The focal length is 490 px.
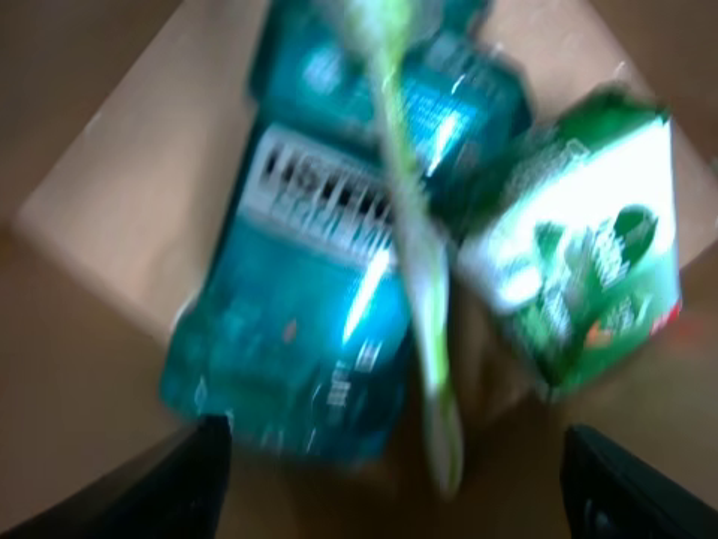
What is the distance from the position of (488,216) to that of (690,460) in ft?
0.282

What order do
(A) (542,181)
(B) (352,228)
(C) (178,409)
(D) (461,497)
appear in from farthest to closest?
(D) (461,497)
(C) (178,409)
(B) (352,228)
(A) (542,181)

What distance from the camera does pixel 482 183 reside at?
0.117 metres

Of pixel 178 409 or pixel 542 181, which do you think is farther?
pixel 178 409

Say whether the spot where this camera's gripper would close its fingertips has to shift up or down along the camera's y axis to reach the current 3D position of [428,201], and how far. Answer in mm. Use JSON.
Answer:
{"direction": "up", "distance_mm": 51}

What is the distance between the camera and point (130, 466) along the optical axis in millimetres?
72

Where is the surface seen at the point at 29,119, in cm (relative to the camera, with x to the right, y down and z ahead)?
(-8.4, -3.8, 12.9)

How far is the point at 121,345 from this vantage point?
17.1cm

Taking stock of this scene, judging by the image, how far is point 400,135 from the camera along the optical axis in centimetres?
11.6

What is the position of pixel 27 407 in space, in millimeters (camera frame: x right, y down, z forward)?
(-86, 36, 132)

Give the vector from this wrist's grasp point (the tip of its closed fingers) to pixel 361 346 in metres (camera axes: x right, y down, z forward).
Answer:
(-0.005, -0.012, 0.044)

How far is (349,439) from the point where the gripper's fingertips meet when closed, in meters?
0.061

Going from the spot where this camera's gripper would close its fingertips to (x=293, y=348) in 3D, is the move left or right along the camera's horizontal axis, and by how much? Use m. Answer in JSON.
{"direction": "left", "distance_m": 0.024}

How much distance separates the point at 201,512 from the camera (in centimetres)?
8.5

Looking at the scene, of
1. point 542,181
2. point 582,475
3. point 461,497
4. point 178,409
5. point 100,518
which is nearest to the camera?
point 100,518

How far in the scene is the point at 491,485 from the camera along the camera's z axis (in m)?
0.166

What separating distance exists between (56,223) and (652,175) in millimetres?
179

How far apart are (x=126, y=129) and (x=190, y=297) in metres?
0.059

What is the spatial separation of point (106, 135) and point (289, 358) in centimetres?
9.2

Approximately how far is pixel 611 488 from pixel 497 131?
0.281 ft

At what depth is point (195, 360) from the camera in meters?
0.144

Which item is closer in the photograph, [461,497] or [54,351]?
[54,351]

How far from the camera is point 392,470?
0.194 m

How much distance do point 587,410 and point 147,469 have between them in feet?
0.456

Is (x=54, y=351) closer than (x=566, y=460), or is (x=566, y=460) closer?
(x=566, y=460)

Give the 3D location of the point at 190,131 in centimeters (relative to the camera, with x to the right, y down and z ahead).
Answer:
(-5.3, -4.4, 15.6)

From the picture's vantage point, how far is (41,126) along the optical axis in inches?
5.38
